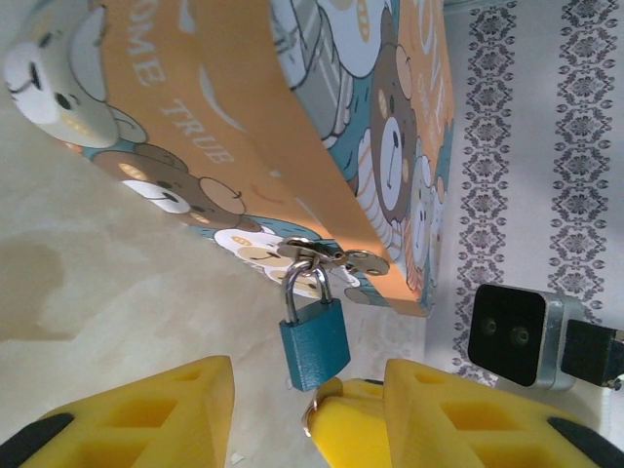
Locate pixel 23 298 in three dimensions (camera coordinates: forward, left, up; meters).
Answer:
(0.091, 0.068, -0.015)

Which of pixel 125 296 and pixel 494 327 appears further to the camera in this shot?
pixel 494 327

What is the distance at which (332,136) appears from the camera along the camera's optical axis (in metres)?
0.071

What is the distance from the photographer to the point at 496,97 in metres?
0.633

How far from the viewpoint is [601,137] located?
0.566 meters

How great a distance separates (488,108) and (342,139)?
0.668m

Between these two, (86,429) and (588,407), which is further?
(588,407)

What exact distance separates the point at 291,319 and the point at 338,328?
1.9cm

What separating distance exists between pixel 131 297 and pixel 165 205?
3.1 centimetres

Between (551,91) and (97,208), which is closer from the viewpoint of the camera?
(97,208)

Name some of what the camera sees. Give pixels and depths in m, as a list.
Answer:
- orange cartoon-bear box (244, 127): 0.071 m
- small teal padlock (314, 341): 0.128 m

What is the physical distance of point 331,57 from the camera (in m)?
0.067

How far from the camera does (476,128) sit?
2.119 feet

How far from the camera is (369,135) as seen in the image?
8.8 centimetres

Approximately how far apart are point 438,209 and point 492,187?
1.679 ft

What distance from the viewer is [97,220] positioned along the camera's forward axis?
107mm

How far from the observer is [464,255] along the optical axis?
64.7 cm

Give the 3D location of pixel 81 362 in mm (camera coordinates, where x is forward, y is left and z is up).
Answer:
(105, 62, -34)
